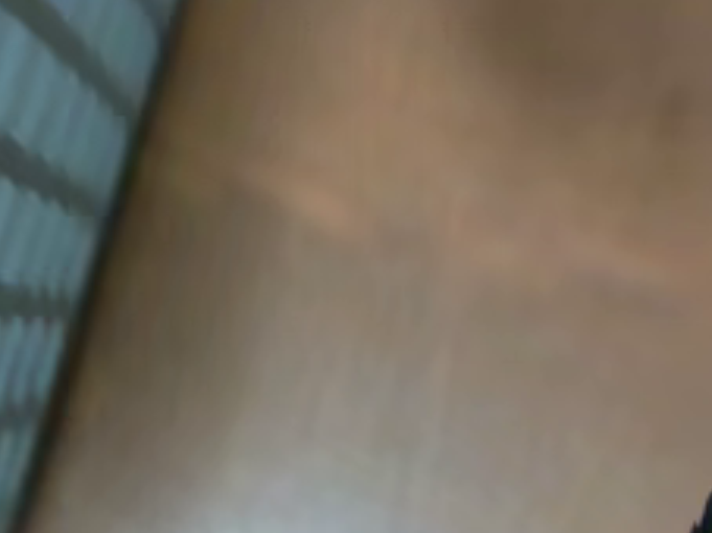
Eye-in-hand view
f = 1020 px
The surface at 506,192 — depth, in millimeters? 390 millimeters.
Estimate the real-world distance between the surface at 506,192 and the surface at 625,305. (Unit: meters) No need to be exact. 0.06 meters.
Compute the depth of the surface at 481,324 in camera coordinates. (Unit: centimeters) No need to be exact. 39 centimeters.
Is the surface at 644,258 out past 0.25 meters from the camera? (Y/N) Y.
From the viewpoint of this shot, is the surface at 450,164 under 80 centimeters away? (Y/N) Y.
